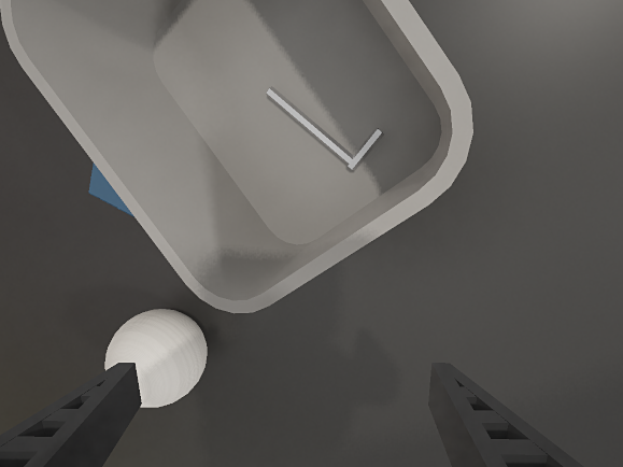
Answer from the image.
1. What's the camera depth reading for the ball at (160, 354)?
Around 18.1 cm.
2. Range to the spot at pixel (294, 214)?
Around 18.3 cm.
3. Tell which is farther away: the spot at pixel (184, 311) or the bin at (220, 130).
The spot at pixel (184, 311).
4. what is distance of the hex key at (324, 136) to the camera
Around 16.4 cm.
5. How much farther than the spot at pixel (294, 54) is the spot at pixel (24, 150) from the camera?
Around 6.4 cm.
